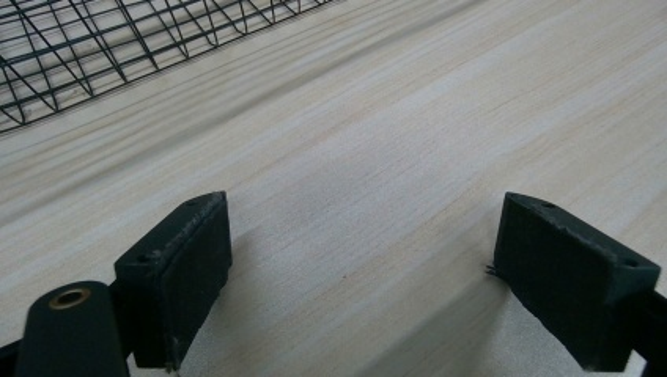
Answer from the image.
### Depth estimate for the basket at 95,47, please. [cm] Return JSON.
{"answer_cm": 15}

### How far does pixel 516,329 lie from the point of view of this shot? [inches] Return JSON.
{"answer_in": 4}

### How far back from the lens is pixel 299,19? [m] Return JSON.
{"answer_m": 0.16}

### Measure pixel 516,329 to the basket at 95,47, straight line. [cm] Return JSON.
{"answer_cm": 20}

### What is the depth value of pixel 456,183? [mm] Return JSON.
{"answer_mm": 120}

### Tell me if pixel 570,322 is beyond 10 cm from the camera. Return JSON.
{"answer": false}

